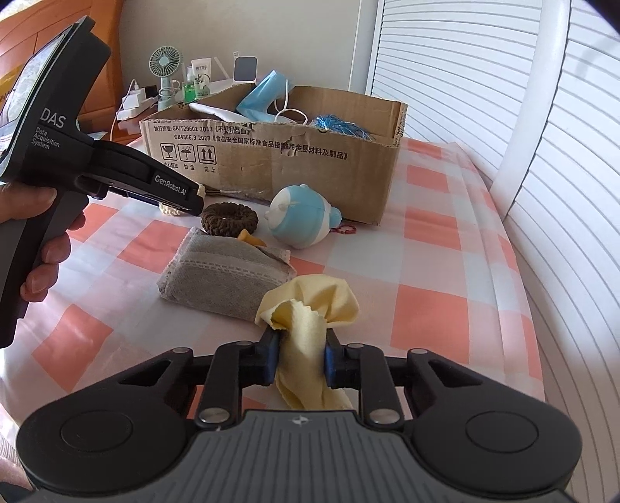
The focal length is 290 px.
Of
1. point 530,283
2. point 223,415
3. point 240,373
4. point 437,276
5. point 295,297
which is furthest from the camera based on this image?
point 530,283

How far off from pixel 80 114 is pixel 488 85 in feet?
3.46

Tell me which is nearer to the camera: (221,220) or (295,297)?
(295,297)

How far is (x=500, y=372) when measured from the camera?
0.15m

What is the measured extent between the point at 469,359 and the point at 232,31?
1051 millimetres

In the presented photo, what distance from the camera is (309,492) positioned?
3.9cm

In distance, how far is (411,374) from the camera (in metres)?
0.09

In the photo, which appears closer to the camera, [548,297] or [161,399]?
[161,399]

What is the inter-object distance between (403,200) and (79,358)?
0.31 metres

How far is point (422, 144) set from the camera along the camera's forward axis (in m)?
0.41

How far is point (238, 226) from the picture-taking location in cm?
21.6

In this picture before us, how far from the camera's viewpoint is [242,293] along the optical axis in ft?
0.56

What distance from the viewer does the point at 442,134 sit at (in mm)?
507

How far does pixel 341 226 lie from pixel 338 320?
11.5cm

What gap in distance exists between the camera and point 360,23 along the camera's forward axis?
706mm

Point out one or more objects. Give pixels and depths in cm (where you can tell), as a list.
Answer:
- grey folded cloth (229, 277): 17.6 cm
- yellow cloth (310, 310)
- brown scrunchie (229, 219): 21.9 cm
- box (271, 155): 22.0 cm
- blue round plush toy (300, 221): 19.4 cm

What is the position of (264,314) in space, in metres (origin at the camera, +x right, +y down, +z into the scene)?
(-0.019, 0.024, 0.138)

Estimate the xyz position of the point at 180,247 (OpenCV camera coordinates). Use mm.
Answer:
(-89, -13, 199)
